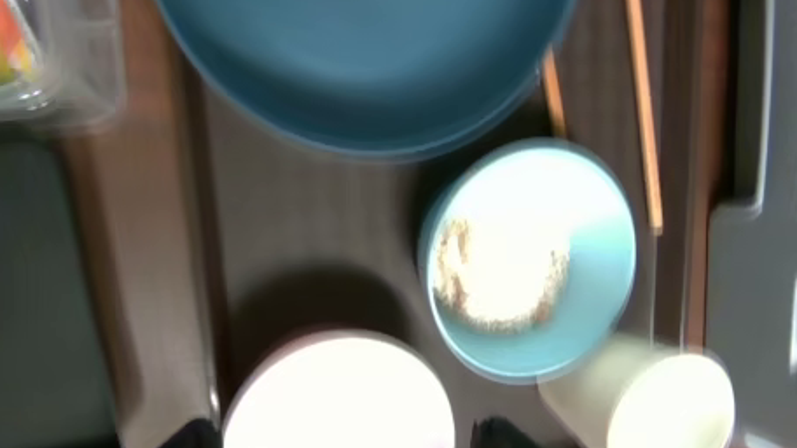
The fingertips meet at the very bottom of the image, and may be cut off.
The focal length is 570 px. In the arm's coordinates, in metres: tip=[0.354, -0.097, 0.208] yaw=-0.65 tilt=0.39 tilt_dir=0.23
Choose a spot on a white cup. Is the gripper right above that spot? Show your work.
White cup: pixel (644, 401)
Where the gripper would land: (237, 244)
Error right in the image ≈ 0.186 m
Error up in the image ≈ -0.067 m
Image right, in the arm's axes = (cos(yaw), sin(yaw)) = (cos(-0.65), sin(-0.65)) = (0.796, -0.605)
Image up, in the arm's axes = (-sin(yaw), cos(yaw)) = (0.605, 0.796)
Move = error right × image right + error up × image up = 0.186 × (0.796, -0.605) + (-0.067) × (0.605, 0.796) = (0.108, -0.166) m
New position = tip + move = (0.354, -0.097) + (0.108, -0.166) = (0.462, -0.263) m
Length of the move = √(0.108² + (-0.166)²) = 0.198 m
Lined up (within 0.02 m)? 0.198 ≥ 0.02, so no
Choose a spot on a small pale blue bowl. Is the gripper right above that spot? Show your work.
Small pale blue bowl: pixel (542, 170)
Where the gripper would land: (237, 244)
Error right in the image ≈ 0.160 m
Error up in the image ≈ 0.041 m
Image right, in the arm's axes = (cos(yaw), sin(yaw)) = (cos(-0.65), sin(-0.65)) = (0.796, -0.605)
Image up, in the arm's axes = (-sin(yaw), cos(yaw)) = (0.605, 0.796)
Move = error right × image right + error up × image up = 0.160 × (0.796, -0.605) + 0.041 × (0.605, 0.796) = (0.152, -0.064) m
New position = tip + move = (0.354, -0.097) + (0.152, -0.064) = (0.506, -0.161) m
Length of the move = √(0.152² + (-0.064)²) = 0.165 m
Lined up (within 0.02 m)? 0.165 ≥ 0.02, so no
